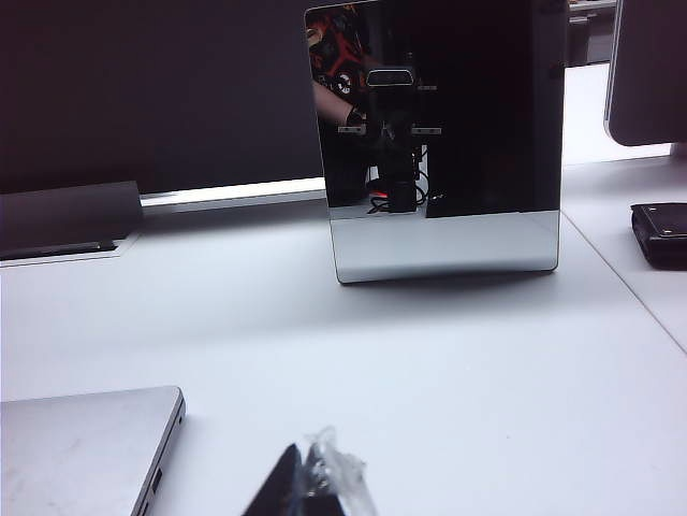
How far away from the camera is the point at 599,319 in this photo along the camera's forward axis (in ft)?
1.215

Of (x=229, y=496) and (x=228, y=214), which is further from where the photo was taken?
(x=228, y=214)

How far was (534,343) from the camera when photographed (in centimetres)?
35.5

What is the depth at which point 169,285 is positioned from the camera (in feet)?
1.629

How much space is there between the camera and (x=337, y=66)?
0.379 m

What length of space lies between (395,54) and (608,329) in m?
0.258

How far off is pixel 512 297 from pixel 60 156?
62.1cm

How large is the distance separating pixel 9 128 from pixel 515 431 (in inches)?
28.53

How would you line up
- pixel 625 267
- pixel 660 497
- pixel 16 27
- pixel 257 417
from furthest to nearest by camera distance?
pixel 16 27 > pixel 625 267 > pixel 257 417 > pixel 660 497

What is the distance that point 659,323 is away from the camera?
360 mm

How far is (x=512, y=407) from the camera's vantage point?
0.995 feet

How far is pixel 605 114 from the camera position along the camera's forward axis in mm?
633

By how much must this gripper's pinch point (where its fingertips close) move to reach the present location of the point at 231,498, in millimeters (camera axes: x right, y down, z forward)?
(-56, 95, 173)

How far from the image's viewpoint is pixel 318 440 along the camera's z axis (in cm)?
29.8

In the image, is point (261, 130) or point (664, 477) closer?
point (664, 477)

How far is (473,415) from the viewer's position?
0.989 feet

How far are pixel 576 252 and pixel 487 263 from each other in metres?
0.096

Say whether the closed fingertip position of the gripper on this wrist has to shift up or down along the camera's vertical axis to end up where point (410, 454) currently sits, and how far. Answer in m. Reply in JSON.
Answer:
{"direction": "down", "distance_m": 0.076}

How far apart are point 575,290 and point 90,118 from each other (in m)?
0.622

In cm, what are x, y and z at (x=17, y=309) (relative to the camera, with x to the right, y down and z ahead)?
(-32.9, 5.2, 48.5)

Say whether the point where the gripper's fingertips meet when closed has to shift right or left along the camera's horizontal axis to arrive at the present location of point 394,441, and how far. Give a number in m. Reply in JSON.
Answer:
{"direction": "right", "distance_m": 0.035}

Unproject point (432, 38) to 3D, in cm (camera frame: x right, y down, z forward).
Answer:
(6.1, -16.3, 36.6)

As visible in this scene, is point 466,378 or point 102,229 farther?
point 102,229

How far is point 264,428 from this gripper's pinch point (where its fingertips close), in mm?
232

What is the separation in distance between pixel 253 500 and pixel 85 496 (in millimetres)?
88

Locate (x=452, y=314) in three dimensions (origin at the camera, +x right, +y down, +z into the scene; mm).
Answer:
(84, 47, 397)

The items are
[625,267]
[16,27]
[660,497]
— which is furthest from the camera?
[16,27]
